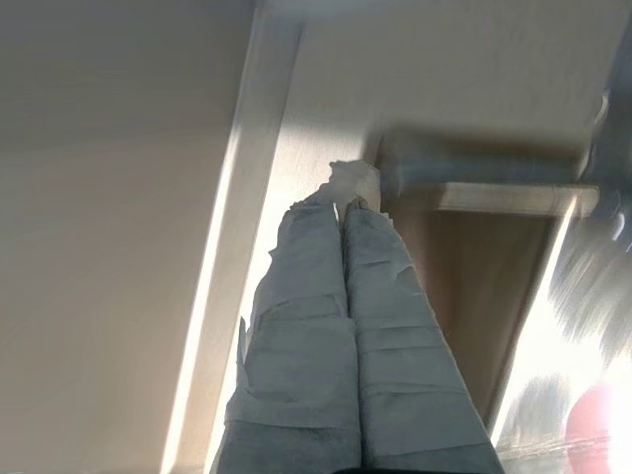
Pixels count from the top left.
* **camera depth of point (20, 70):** 18.0in
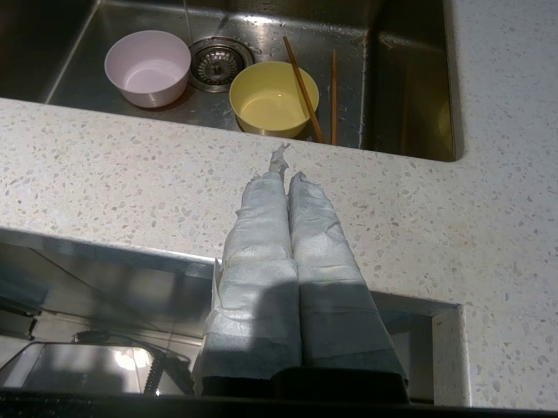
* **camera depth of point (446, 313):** 9.1in
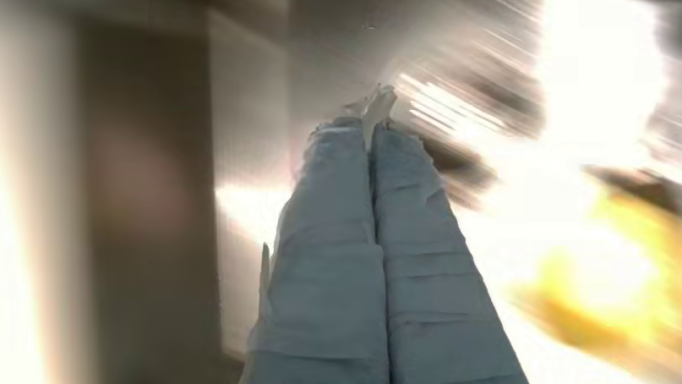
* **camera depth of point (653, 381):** 15.7in
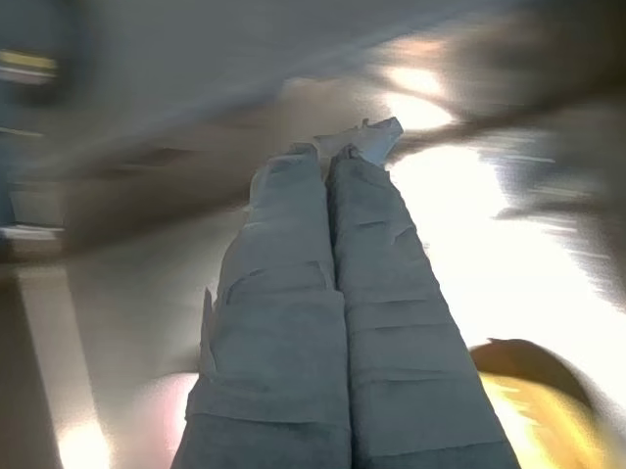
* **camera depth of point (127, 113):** 9.2in
